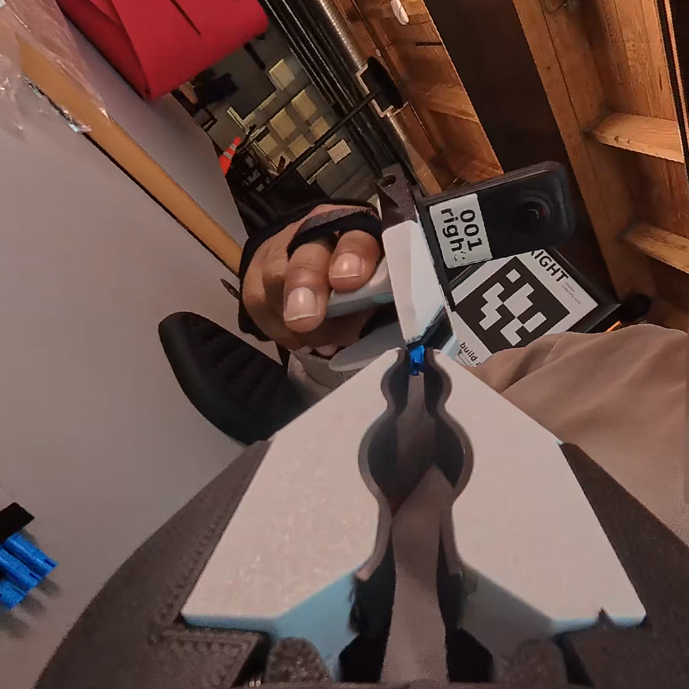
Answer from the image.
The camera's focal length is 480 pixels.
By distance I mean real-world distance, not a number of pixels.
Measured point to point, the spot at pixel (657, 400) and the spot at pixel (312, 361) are 24 centimeters apart.
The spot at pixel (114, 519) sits 20 centimeters from the camera.
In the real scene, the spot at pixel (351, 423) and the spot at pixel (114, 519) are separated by 15 centimeters, point to point.
